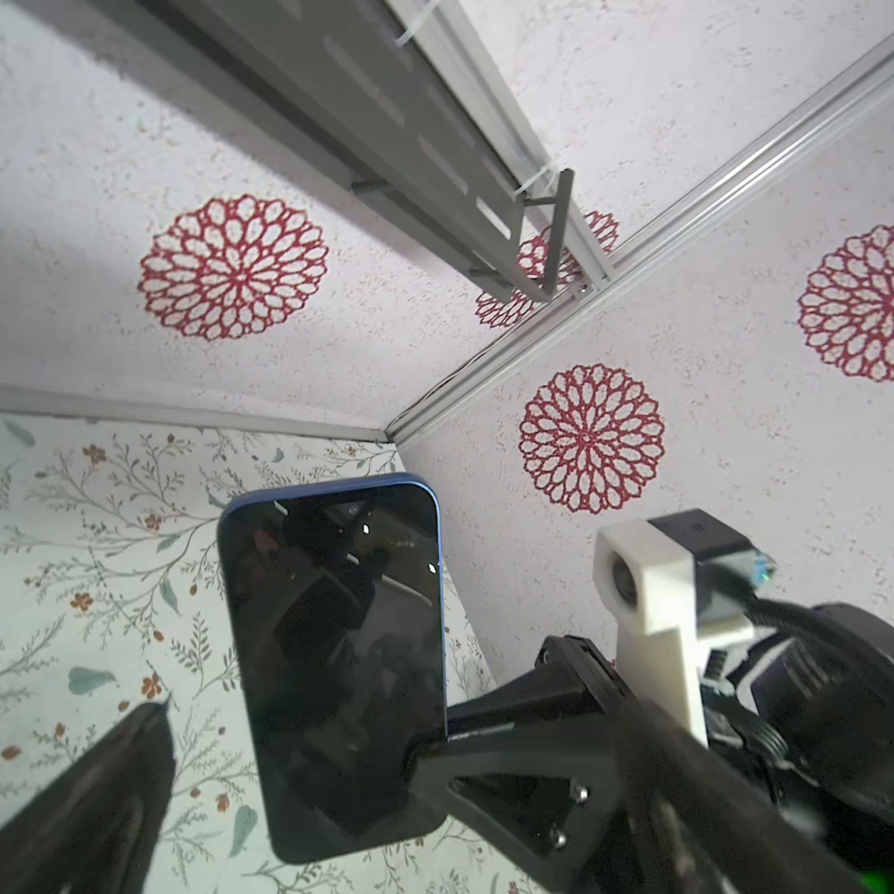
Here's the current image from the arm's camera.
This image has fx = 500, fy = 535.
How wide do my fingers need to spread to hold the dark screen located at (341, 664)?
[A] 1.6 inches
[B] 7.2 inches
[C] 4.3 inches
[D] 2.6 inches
D
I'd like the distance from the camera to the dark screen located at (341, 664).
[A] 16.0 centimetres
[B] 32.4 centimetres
A
